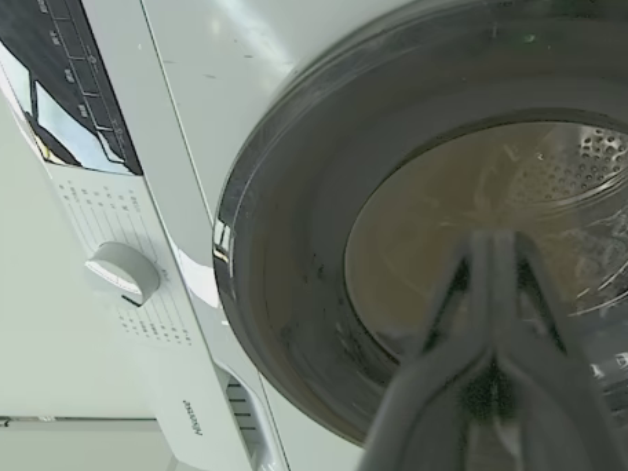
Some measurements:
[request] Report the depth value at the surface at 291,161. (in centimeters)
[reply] 44.3
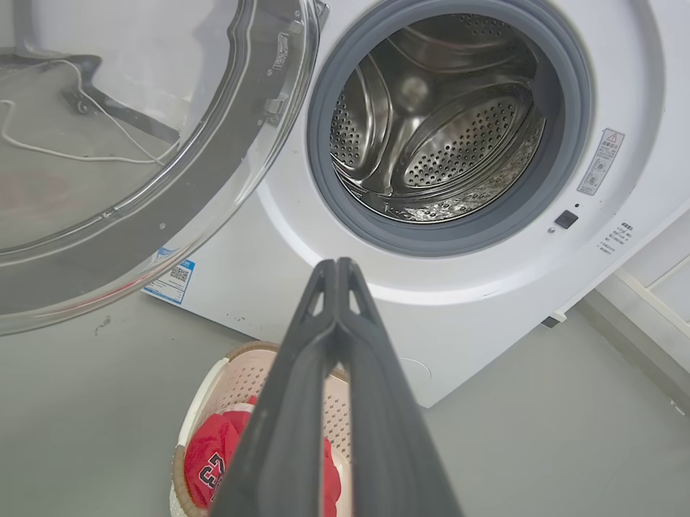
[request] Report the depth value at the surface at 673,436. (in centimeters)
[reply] 119.6
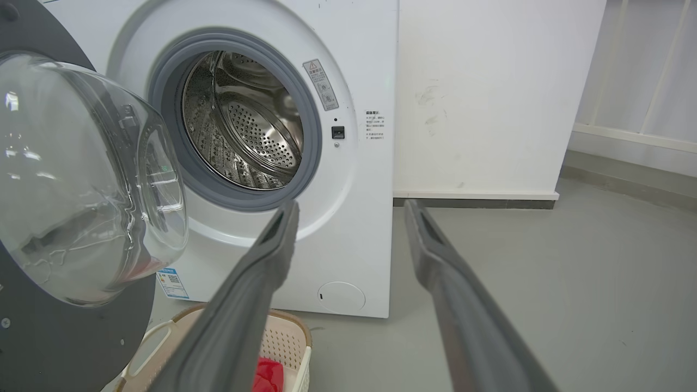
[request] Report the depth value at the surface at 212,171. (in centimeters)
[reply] 62.5
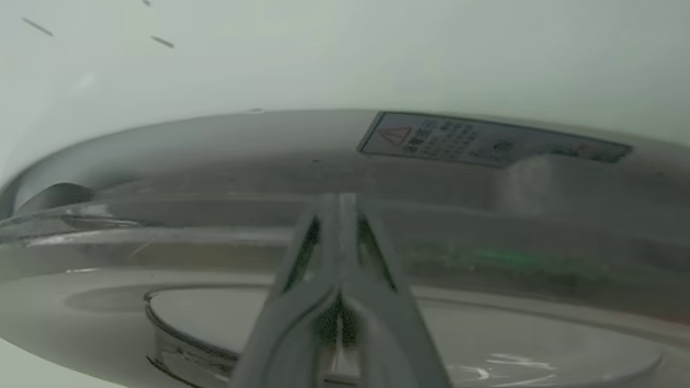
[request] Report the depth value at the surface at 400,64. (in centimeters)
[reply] 13.0
